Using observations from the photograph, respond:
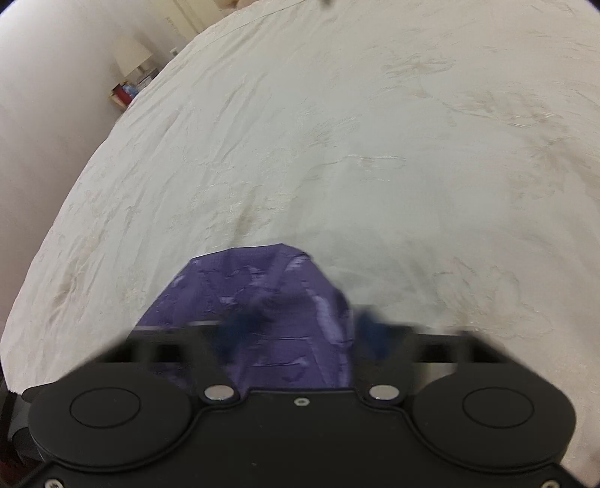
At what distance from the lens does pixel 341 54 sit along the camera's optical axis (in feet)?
1.02

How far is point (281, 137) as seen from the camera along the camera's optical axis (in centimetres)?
25.7

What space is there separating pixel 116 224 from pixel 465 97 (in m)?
0.43

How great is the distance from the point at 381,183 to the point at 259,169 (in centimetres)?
11.8

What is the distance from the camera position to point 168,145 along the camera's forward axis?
37.3 centimetres

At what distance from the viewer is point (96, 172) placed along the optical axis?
508 mm

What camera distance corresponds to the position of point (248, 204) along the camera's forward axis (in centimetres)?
22.7

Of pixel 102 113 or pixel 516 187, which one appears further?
pixel 102 113

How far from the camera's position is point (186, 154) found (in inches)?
12.87

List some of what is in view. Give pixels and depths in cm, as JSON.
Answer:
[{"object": "shaded lamp", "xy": [131, 56], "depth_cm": 91.9}, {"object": "wide bed", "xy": [337, 149], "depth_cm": 21.7}, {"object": "cluttered bedside stand", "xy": [125, 94], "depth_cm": 100.1}]

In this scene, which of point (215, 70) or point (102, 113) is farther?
point (102, 113)

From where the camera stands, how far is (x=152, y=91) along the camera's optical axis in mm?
682

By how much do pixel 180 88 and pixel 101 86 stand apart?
102.0cm

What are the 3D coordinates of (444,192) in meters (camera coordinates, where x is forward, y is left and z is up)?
(0.159, -0.088, 0.039)

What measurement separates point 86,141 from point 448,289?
1609mm

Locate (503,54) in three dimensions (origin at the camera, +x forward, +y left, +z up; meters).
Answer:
(0.195, -0.225, 0.229)

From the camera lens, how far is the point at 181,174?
0.999ft
